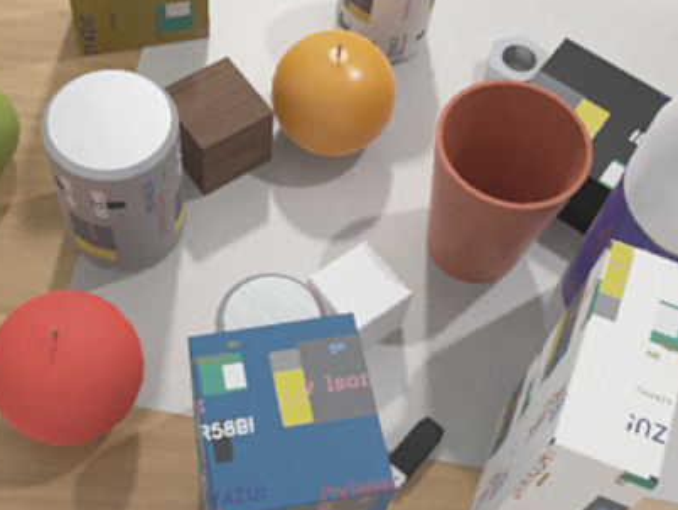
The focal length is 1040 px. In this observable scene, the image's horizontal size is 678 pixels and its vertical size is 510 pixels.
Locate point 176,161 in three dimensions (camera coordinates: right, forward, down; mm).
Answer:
(-91, 576, -52)

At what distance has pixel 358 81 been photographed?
63.7cm

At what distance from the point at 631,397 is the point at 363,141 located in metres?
0.298

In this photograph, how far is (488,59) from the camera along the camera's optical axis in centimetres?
74.0

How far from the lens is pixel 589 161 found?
0.573 meters

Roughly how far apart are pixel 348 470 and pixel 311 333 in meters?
0.057

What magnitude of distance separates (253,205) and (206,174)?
3.9cm

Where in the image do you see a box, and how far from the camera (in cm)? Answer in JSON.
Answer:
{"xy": [287, 461], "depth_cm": 38.4}

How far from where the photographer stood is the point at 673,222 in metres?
0.486

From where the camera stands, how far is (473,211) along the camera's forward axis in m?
0.572

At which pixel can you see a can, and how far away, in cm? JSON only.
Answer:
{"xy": [117, 168], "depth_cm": 54.4}

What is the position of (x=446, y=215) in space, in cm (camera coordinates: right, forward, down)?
(6.1, 59.9, -2.3)

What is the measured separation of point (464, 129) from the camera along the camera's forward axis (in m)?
0.616

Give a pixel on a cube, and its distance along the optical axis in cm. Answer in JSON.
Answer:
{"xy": [221, 125], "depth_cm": 63.3}

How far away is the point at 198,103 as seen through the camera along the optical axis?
2.099 feet

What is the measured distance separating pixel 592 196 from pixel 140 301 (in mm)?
285

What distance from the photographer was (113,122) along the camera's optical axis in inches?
21.95
